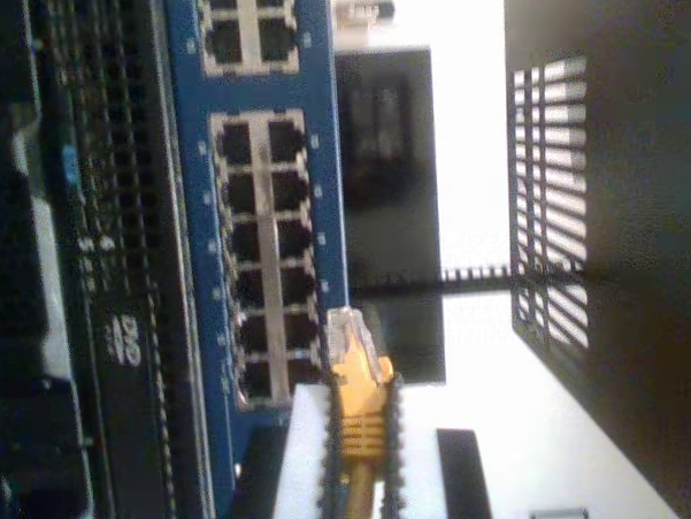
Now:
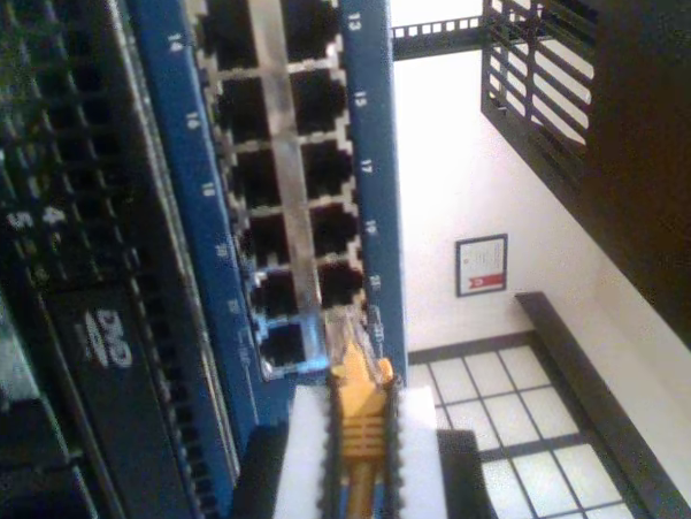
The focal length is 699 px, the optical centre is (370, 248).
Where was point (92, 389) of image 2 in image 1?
[109, 382]
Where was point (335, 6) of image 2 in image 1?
[302, 133]
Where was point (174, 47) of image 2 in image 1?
[200, 149]
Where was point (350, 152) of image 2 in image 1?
[310, 228]
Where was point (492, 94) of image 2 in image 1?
[522, 316]
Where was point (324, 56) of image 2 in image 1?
[294, 162]
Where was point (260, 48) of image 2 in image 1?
[254, 155]
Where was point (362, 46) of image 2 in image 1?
[319, 157]
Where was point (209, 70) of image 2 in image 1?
[221, 166]
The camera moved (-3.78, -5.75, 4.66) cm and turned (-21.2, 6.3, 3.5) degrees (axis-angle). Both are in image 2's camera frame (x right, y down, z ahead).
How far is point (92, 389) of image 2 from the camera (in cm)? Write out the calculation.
Match in image 1: (109, 382)
Lens distortion: small
Without the rotation = (109, 382) rotated by (21.2, -6.3, -3.5) degrees = (20, 139)
Disparity in y = 139 - 389 = -250 px
Pixels from centre = 139 - 248 = -109 px
Depth = (focal length * move down - pixels from centre * move ahead) / disparity = (699 * (-5.75) - (-109) * 4.66) / (-250) = (-4019.25 - (-507.94)) / (-250) = -3511.31 / (-250) = 14.0 cm
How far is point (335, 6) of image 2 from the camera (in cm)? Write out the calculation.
Match in image 1: (302, 133)
Lens distortion: small
Without the rotation = (302, 133) rotated by (21.2, -6.3, -3.5) degrees = (190, -162)
Disparity in y = -162 - 6 = -168 px
Pixels from centre = -162 - 248 = -410 px
Depth = (focal length * move down - pixels from centre * move ahead) / disparity = (699 * (-5.75) - (-410) * 4.66) / (-168) = (-4019.25 - (-1910.6)) / (-168) = -2108.65 / (-168) = 12.6 cm
